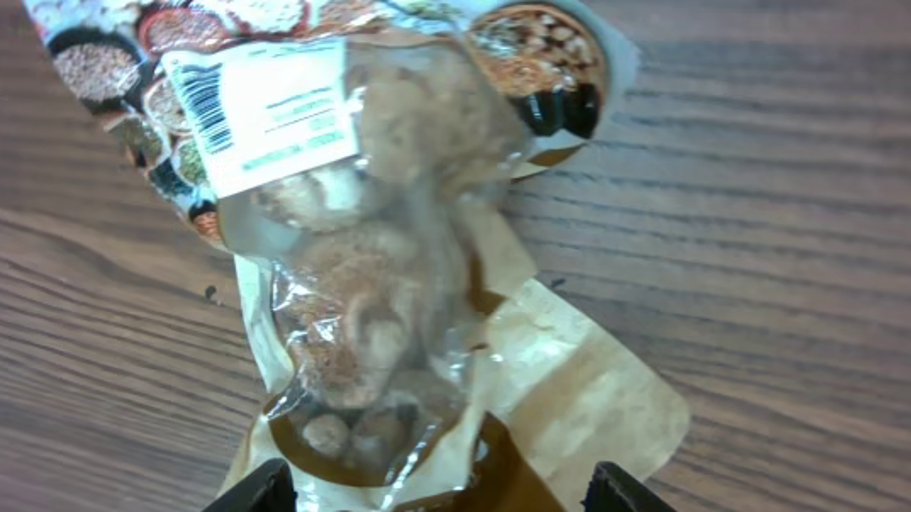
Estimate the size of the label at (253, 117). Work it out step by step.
Actual size ≈ 3.9 cm
Endpoints: (191, 125), (345, 106)
Apparent size = √((345 − 191)² + (125 − 106)²) = 155 px
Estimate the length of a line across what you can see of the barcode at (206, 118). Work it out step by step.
Actual size ≈ 2.2 cm
Endpoints: (199, 66), (212, 153)
Apparent size = √((212 − 199)² + (153 − 66)²) = 88 px
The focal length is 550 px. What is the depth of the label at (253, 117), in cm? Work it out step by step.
Depth = focal length × actual size ÷ apparent size = 550 × 3.9 ÷ 155 = 13.8 cm
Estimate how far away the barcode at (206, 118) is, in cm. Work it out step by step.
Depth = focal length × actual size ÷ apparent size = 550 × 2.2 ÷ 88 = 13.8 cm
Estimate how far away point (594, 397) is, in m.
0.18
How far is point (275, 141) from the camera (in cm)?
13.1
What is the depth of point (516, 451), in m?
0.18
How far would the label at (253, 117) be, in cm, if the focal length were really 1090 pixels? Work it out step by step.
Depth = focal length × actual size ÷ apparent size = 1090 × 3.9 ÷ 155 = 27.4 cm
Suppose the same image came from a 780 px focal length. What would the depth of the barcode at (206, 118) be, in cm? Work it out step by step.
Depth = focal length × actual size ÷ apparent size = 780 × 2.2 ÷ 88 = 19.5 cm
